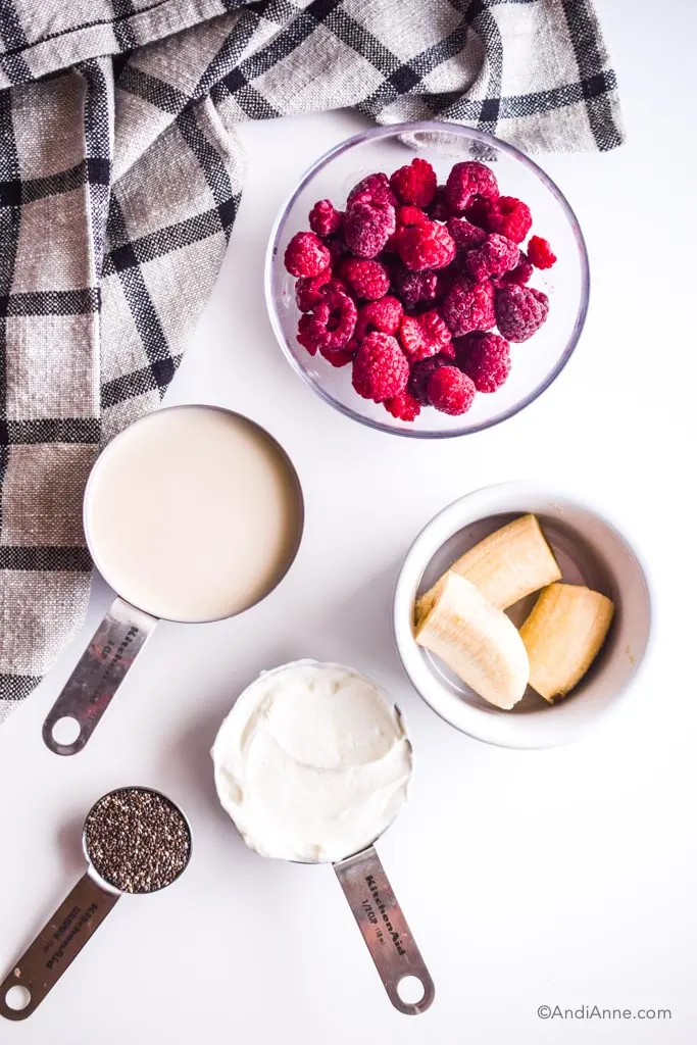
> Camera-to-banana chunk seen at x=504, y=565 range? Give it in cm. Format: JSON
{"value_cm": 47.2}
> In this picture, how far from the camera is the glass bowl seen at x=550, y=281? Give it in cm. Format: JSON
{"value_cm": 50.1}
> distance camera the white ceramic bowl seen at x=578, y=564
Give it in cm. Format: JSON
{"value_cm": 49.2}
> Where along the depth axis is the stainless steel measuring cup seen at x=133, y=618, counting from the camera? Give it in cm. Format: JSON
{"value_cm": 46.9}
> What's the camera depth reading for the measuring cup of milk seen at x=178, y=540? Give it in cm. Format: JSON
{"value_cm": 47.4}
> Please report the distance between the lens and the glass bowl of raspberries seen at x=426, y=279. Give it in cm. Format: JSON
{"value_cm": 45.9}
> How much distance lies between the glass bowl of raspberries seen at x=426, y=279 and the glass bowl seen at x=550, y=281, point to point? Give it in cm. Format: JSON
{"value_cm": 6.8}
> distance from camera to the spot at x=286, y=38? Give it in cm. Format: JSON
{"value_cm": 49.2}
